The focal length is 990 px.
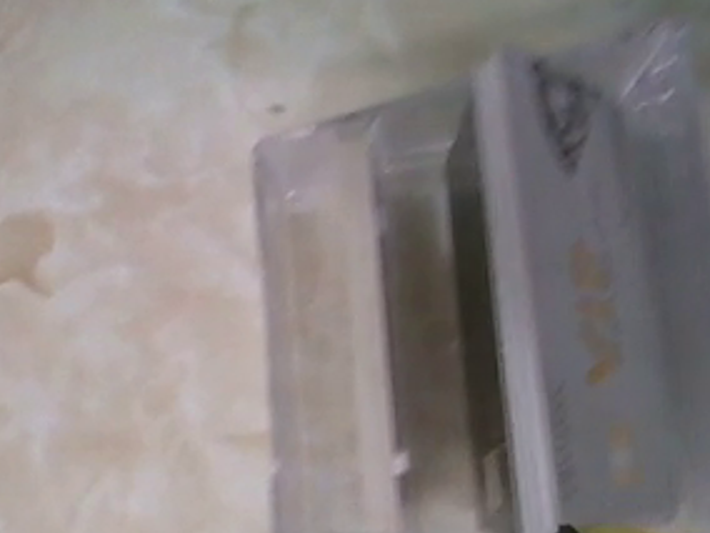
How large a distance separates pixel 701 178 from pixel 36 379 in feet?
0.67

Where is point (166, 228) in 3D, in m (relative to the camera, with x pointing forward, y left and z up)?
(0.299, 0.058, 0.012)

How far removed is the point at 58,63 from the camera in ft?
1.07

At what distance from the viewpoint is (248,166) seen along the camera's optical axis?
0.954 feet

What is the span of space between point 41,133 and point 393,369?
0.581 ft

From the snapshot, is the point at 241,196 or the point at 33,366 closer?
the point at 241,196

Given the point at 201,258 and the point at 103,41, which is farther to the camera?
the point at 103,41

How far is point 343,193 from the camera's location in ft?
0.71

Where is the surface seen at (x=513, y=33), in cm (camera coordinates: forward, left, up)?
(26.6, -4.2, 6.2)

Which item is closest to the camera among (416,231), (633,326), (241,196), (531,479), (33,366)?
(531,479)

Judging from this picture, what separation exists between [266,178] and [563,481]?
0.10 metres

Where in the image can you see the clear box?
(498, 356)

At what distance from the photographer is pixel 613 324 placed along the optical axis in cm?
19.6

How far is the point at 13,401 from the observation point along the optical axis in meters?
0.31

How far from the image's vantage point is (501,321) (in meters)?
0.18

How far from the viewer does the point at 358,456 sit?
20.9 cm

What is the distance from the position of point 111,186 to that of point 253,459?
0.325 ft

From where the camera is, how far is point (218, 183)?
0.965ft
